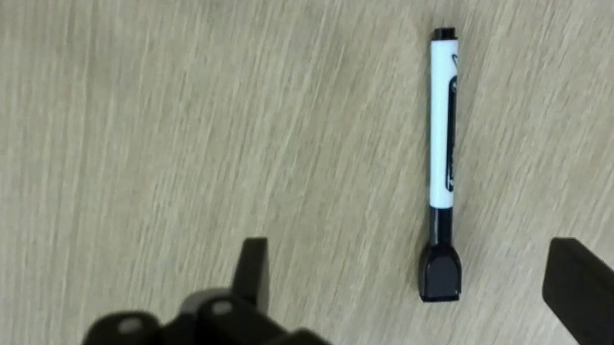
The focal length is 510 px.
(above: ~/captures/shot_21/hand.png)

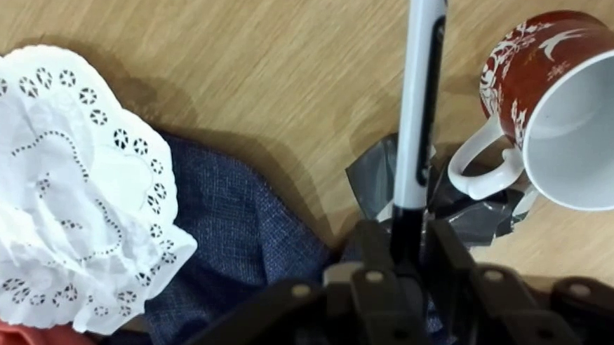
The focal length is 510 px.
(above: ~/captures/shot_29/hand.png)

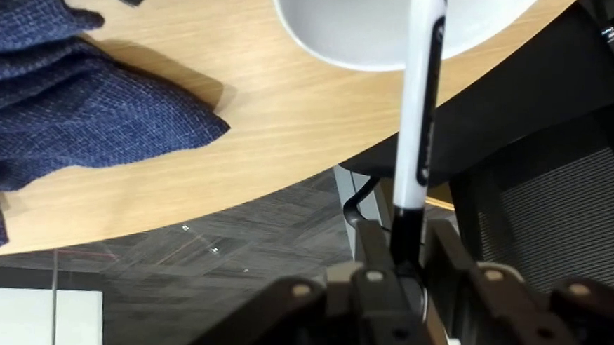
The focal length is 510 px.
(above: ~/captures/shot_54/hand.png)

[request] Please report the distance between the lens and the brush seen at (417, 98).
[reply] 15 centimetres
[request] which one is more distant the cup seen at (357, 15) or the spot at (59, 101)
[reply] the spot at (59, 101)
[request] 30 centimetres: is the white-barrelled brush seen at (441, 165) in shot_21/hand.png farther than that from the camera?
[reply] nope
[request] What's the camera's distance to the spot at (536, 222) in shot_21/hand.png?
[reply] 24 centimetres
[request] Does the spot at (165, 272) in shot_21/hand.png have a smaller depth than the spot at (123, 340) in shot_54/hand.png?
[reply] yep
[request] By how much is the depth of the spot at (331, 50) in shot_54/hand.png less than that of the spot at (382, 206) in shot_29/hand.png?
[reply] 17 centimetres
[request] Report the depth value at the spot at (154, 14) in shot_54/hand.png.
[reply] 28 centimetres
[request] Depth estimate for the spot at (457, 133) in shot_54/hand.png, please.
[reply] 108 centimetres
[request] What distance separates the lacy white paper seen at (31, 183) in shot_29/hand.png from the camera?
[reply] 37 centimetres
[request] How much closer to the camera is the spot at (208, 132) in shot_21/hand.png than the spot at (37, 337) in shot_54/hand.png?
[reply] 239 centimetres
